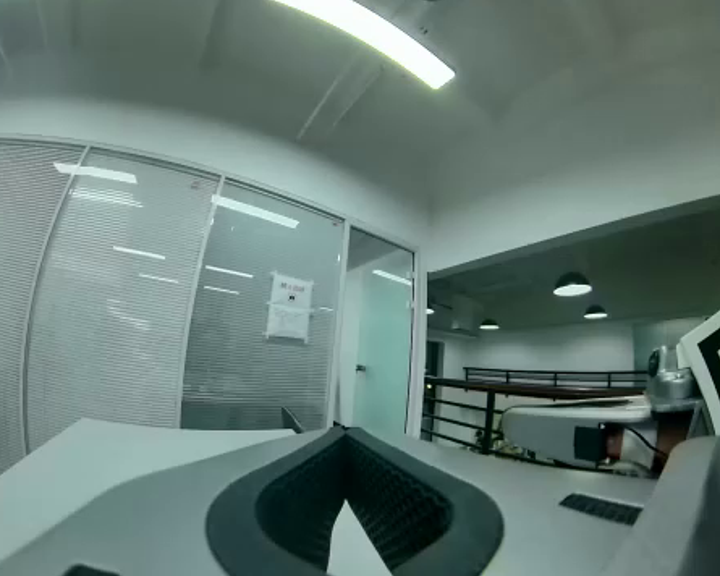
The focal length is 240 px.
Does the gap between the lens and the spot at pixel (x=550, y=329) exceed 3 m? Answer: Yes.
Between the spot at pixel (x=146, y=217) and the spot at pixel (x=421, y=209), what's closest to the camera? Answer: spot at pixel (x=146, y=217)
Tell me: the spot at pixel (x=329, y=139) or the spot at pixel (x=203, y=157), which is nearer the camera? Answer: spot at pixel (x=203, y=157)
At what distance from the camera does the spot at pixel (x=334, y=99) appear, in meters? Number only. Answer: 2.08
